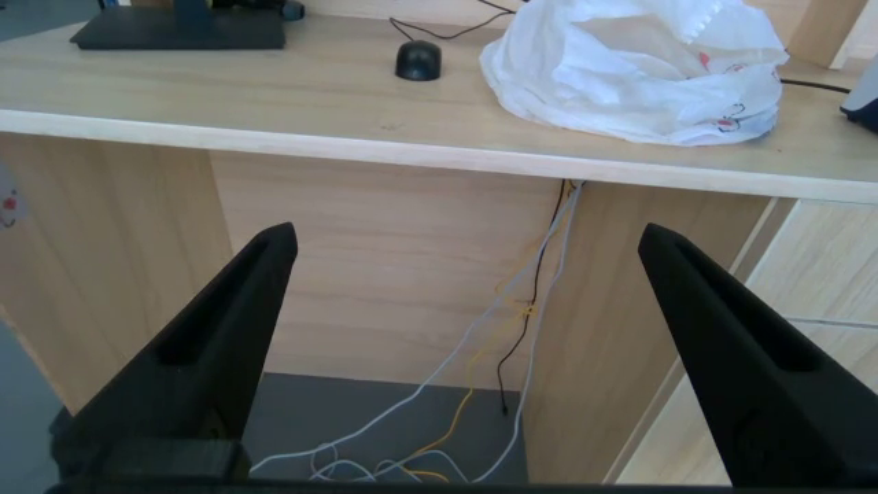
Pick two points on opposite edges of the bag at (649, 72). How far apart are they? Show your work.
Physical span ≈ 27.8 cm
Endpoints: (483, 72), (775, 72)
Span in the image = 775 - 483 = 292 px
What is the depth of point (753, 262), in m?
0.421
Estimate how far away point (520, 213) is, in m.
0.915
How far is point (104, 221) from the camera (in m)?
0.652
